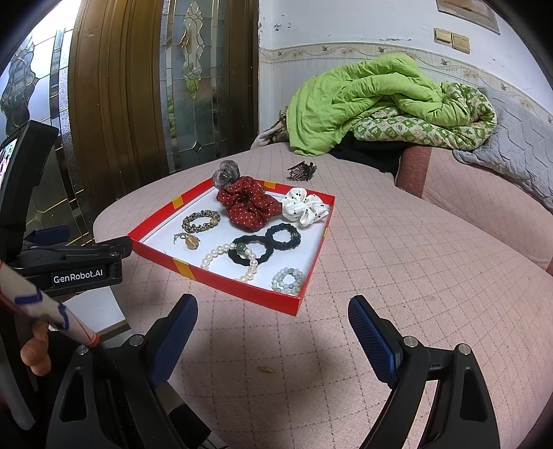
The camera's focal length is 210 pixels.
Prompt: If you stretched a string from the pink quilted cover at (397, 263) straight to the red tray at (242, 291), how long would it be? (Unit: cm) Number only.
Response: 23.8

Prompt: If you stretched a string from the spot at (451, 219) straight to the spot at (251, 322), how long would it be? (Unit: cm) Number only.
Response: 57.9

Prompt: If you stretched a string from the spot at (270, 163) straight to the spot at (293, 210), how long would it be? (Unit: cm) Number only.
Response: 37.0

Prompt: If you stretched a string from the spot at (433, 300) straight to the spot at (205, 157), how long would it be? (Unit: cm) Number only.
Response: 111.5

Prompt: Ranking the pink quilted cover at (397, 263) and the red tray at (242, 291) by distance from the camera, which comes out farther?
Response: pink quilted cover

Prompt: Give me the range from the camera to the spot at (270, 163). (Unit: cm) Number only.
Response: 64.4

